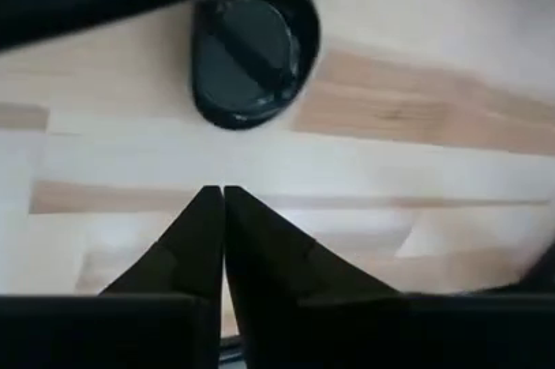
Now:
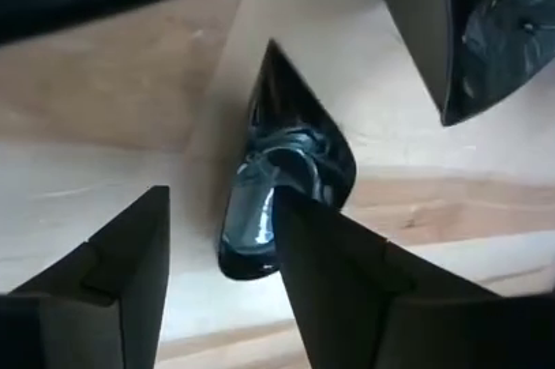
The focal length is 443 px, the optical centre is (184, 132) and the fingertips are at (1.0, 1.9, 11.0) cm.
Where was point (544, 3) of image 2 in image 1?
out of view
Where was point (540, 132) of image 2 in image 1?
[526, 35]
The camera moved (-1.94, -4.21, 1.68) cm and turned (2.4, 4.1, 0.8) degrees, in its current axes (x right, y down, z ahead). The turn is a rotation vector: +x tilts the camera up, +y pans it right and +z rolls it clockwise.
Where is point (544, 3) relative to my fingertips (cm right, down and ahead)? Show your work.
Same point in image 1: out of view, so can't triangulate
Depth by eye ≈ 9.8 cm
Right of the camera = (x - centre x) * depth / focal length = (544 - 184) * 9.8 / 443 = 8.0 cm
Down from the camera = (y - centre y) * depth / focal length = (3 - 132) * 9.8 / 443 = -2.9 cm
From the fingertips = (right, down, depth) - fingertips = (8.0, -2.9, 9.8) - (1.0, 1.9, 11.0) = (7.0, -4.8, -1.2) cm
Is that point where the fingertips would close? no
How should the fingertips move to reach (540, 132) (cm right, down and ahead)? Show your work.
Same point in image 1: (526, 35)
Lens distortion: small
Without the rotation = (526, 35) rotated by (-2.4, -4.1, -0.8) degrees = (474, 54)
Shift in y = 54 - 132 = -78 px
Pixels from centre = 54 - 132 = -78 px
Depth = (focal length * move down - pixels from centre * move ahead) / shift = (443 * (-4.21) - (-78) * 1.68) / (-78) = (-1865.03 - (-131.04)) / (-78) = -1733.99 / (-78) = 22.2 cm
Right of the camera ≈ 18.1 cm
Down from the camera ≈ 0.0 cm
From the fingertips = (right, down, depth) - fingertips = (18.1, 0.0, 22.2) - (1.0, 1.9, 11.0) = (17.1, -1.9, 11.2) cm
Is that point where the fingertips would close? no
